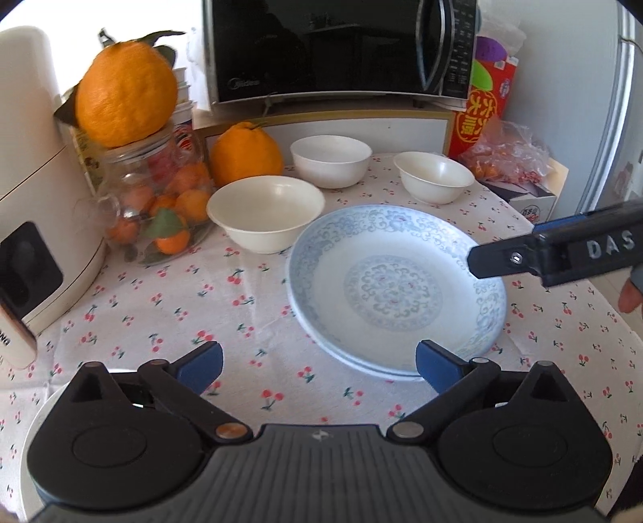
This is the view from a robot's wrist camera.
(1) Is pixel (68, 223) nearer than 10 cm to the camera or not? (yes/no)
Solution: no
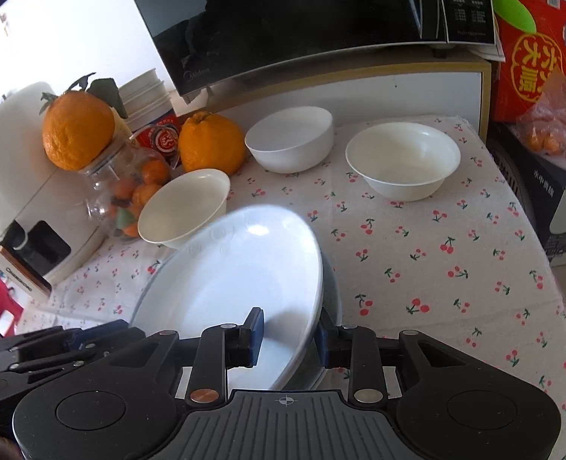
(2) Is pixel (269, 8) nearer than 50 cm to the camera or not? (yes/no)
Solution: yes
